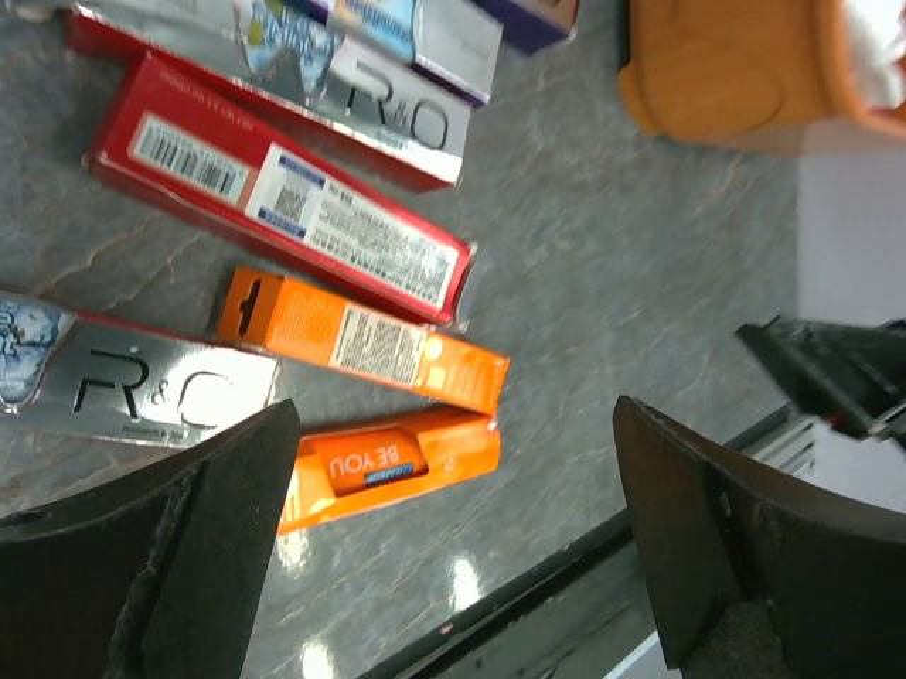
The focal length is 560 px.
- the orange toothpaste carton at (278, 314) physical width: 1.4 in
- more distant: the orange toothpaste carton at (278, 314) or the red carton at (177, 147): The orange toothpaste carton
